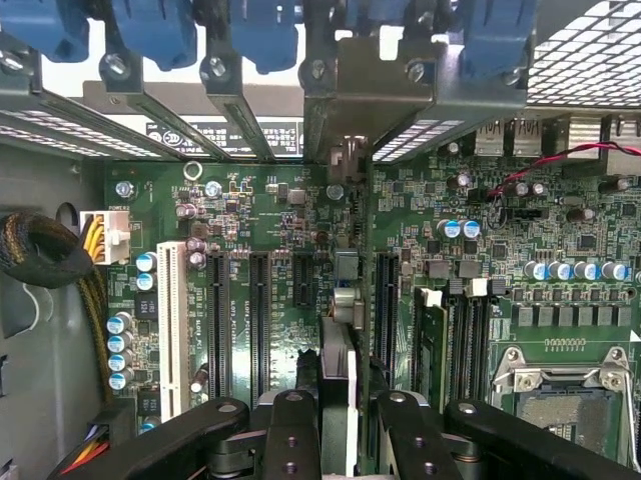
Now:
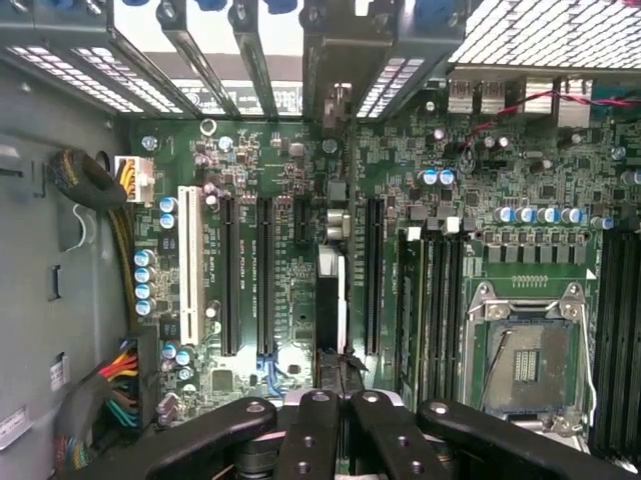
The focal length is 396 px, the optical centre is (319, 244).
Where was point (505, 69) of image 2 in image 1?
[546, 108]
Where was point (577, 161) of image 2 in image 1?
[621, 207]
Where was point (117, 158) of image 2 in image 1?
[83, 213]
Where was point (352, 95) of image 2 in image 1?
[366, 149]
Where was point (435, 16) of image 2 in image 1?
[489, 73]
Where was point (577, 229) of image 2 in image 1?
[620, 285]
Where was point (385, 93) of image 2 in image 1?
[405, 144]
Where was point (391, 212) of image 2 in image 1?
[406, 268]
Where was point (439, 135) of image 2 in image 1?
[463, 181]
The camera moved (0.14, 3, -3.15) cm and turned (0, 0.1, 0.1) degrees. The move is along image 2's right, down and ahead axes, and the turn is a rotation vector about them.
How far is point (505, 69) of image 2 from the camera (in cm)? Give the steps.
Match in image 1: (546, 108)
Lens distortion: small
Without the rotation = (546, 108) rotated by (0, -0.1, -0.1) degrees = (545, 108)
Shift in x = 545 − 505 = 40 px
Pixels from centre = 545 − 319 = 226 px
Depth = (focal length × move right − pixels from centre × move ahead) ÷ shift = (396 × 0.14 − 226 × (-3.15)) ÷ 40 = (55.44 − (-711.9)) ÷ 40 = 767.34 ÷ 40 = 19.2 cm
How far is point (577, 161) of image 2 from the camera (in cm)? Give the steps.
Match in image 1: (621, 207)
Lens distortion: small
Without the rotation = (621, 207) rotated by (0, -0.1, -0.1) degrees = (620, 207)
Shift in y = 207 − 161 = 46 px
Pixels from centre = 207 − 244 = -37 px
Depth = (focal length × move down − pixels from centre × move ahead) ÷ shift = (396 × 3 − (-37) × (-3.15)) ÷ 46 = (1188 − 116.55) ÷ 46 = 1071.45 ÷ 46 = 23.3 cm
